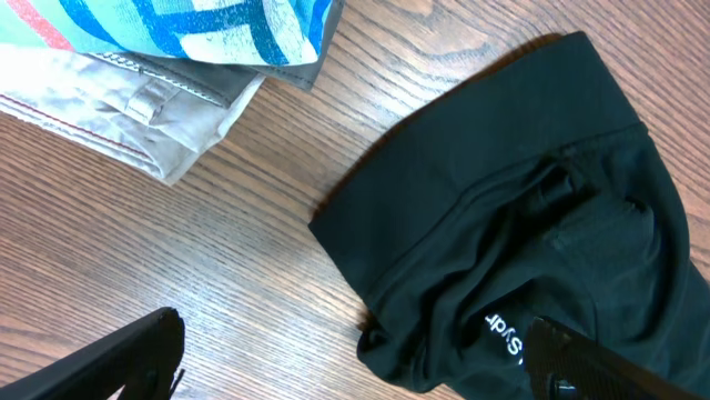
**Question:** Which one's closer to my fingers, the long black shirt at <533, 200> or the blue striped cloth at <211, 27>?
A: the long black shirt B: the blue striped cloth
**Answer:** B

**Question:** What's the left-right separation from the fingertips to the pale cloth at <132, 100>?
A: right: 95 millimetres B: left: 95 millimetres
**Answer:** B

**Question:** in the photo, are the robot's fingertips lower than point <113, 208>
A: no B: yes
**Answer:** B

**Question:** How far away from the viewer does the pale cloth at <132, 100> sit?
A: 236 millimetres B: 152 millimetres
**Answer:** B

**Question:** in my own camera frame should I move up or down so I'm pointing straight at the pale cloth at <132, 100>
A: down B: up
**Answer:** B

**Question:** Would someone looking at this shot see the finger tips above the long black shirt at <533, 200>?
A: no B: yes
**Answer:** A

